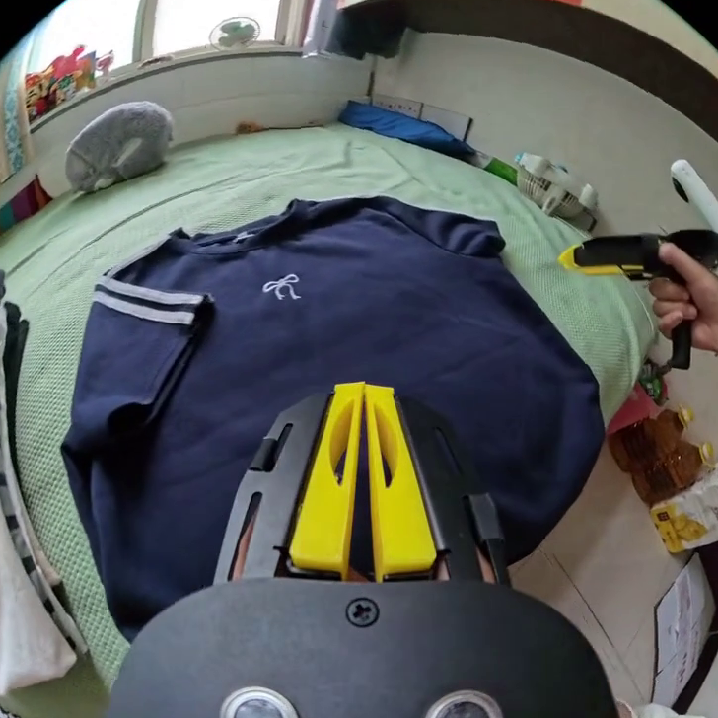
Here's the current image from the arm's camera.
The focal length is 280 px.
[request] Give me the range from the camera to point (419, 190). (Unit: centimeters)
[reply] 61.3 cm.
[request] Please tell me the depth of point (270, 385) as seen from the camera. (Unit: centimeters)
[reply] About 26.2 cm.
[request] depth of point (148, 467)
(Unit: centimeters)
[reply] 19.9 cm.
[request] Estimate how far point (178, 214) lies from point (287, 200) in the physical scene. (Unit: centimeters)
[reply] ~23.4 cm
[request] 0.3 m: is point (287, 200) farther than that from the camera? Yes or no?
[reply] Yes.
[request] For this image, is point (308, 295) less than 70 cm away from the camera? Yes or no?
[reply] Yes.
